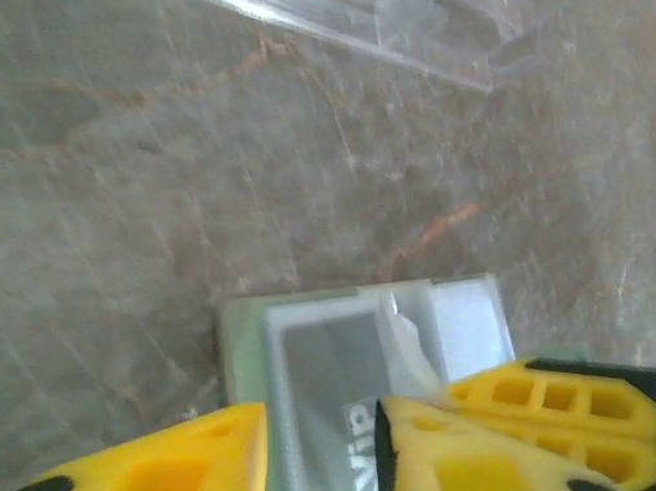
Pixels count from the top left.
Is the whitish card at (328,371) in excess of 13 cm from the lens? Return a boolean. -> true
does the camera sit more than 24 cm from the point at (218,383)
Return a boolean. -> false
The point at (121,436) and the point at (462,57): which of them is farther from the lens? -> My answer is the point at (462,57).
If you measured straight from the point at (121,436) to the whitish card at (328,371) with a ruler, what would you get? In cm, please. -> ~6.5 cm
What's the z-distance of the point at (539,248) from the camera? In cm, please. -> Depth: 30.1 cm.
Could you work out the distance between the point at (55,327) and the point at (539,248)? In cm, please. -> Roughly 26.3 cm.
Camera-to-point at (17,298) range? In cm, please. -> About 11.3 cm.
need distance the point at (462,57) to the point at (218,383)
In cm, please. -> Looks like 21.3 cm.
